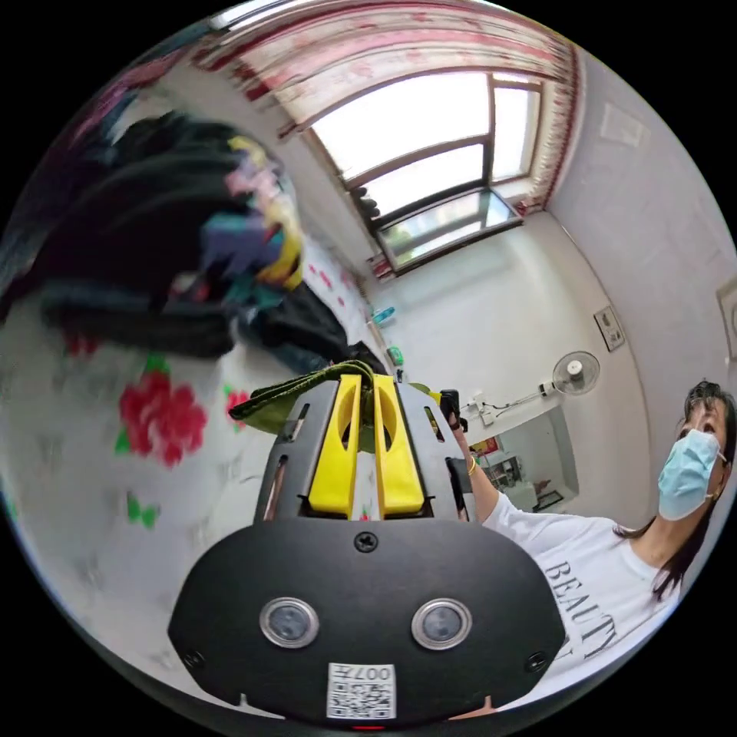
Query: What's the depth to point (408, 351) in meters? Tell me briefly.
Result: 2.25 metres.
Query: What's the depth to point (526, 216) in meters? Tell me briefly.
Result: 1.78 metres.
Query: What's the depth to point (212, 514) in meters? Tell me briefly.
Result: 0.26 metres.
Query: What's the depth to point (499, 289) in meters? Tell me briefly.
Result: 1.96 metres.
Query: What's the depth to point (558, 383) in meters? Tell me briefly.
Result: 1.73 metres.
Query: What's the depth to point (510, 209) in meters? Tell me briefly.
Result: 1.53 metres.
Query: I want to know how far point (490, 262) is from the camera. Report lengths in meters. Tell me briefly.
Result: About 1.97 metres from the camera.
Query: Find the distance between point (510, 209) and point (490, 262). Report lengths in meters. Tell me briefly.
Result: It's about 0.63 metres.
